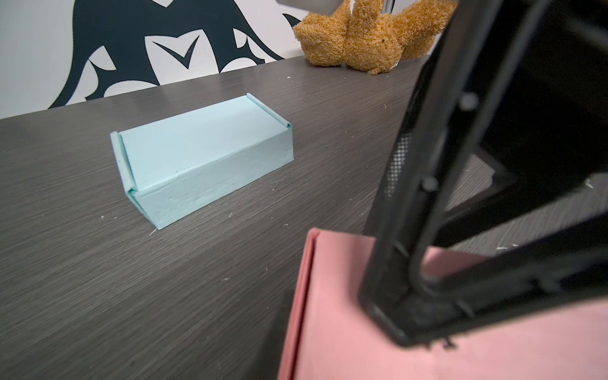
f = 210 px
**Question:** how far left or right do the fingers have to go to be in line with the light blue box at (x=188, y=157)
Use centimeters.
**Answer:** Left: 10.8 centimeters

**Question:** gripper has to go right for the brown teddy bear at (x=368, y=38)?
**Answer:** Yes

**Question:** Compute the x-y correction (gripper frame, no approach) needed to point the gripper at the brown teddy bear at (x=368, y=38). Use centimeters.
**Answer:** Right: 11.3 centimeters, then up: 13.3 centimeters

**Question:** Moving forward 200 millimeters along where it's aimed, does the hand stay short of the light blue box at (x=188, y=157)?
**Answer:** No

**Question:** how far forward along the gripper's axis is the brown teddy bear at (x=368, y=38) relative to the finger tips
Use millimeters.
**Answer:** 413 millimeters

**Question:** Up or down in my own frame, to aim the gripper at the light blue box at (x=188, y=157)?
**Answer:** Up

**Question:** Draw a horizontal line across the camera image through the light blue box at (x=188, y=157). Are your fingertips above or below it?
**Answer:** Below

